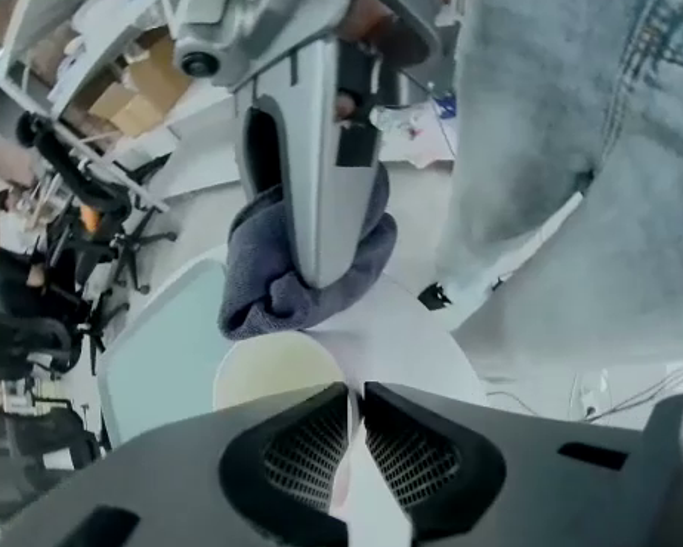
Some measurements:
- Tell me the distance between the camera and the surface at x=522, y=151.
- Around 7.4 inches.
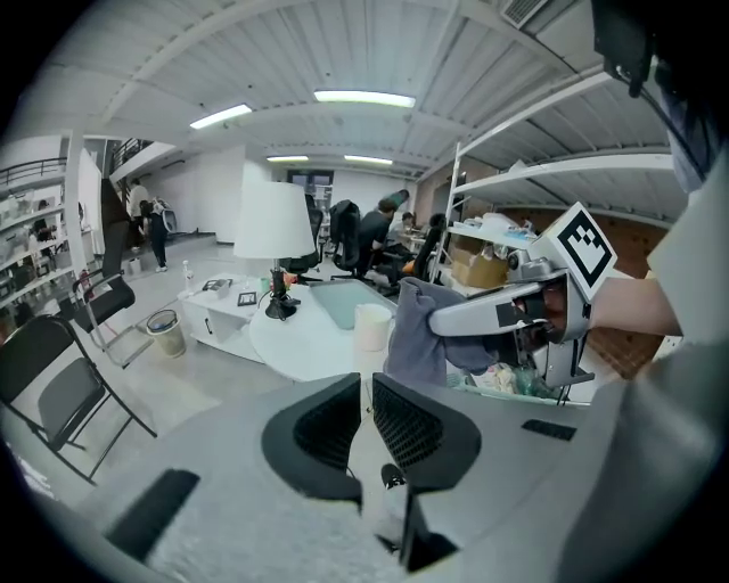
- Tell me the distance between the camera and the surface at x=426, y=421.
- Around 2.4 inches.
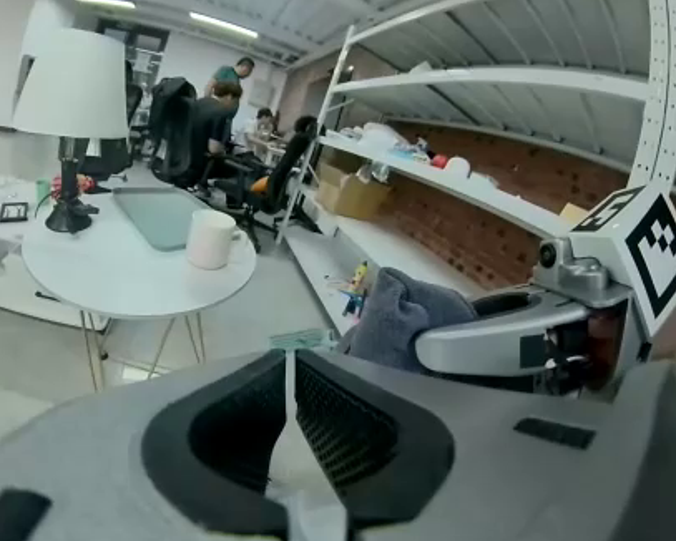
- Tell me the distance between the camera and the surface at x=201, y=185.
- Around 73.2 inches.
